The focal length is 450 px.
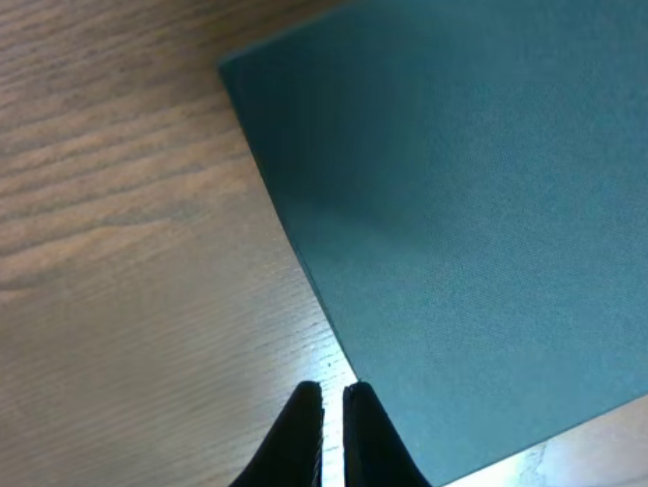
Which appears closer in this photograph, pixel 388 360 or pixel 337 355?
pixel 388 360

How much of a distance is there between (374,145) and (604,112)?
0.085 metres

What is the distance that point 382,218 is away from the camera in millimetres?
164

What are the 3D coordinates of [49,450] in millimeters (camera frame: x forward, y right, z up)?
(255, -154, -116)

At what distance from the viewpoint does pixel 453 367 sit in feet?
0.553

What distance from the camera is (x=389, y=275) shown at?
16.5 cm

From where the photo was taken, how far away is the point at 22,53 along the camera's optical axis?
0.772 feet

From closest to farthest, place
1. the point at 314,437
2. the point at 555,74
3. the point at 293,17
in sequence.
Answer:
the point at 314,437 < the point at 555,74 < the point at 293,17

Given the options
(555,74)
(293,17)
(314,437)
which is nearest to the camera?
(314,437)

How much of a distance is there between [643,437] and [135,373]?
11.78 inches

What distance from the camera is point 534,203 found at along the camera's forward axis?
0.164m

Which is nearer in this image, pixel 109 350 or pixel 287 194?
pixel 287 194

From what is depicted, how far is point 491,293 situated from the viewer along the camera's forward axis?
0.166m

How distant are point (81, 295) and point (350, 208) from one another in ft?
0.555

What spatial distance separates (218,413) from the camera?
0.839ft

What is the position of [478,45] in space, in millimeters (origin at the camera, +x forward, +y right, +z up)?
(159, 55, 70)

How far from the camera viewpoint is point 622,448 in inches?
10.35

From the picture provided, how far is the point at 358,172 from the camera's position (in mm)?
162

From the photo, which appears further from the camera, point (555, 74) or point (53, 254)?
point (53, 254)

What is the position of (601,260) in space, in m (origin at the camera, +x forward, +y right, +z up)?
(0.166, 0.104, -0.006)

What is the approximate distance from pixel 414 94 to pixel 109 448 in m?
0.247

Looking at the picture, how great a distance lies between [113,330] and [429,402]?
0.575ft

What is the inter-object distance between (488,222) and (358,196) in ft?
0.160
